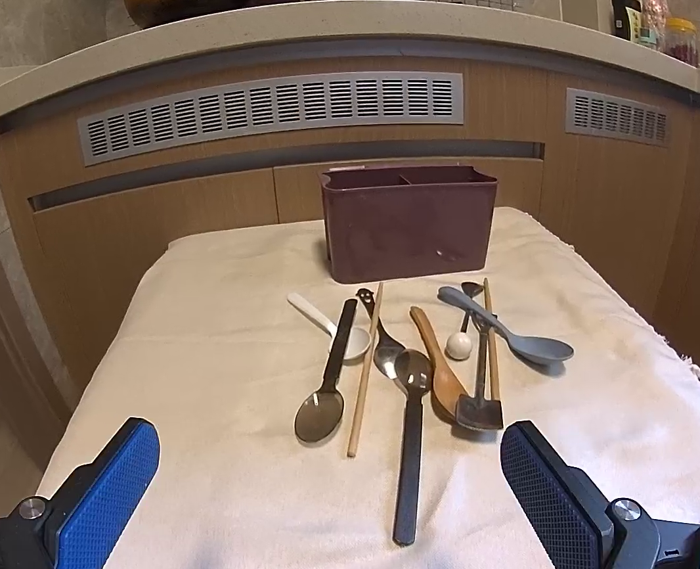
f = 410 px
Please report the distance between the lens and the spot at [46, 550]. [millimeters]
It's 48 mm away.
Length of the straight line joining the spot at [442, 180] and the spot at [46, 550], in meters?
Best guess: 0.48 m.
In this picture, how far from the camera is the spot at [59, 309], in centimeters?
It's roughly 62 cm from the lens.
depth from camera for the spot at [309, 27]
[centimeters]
About 46 cm.
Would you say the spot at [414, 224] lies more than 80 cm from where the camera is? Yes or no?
no
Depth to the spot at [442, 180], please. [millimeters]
Somewhere near 463 mm.
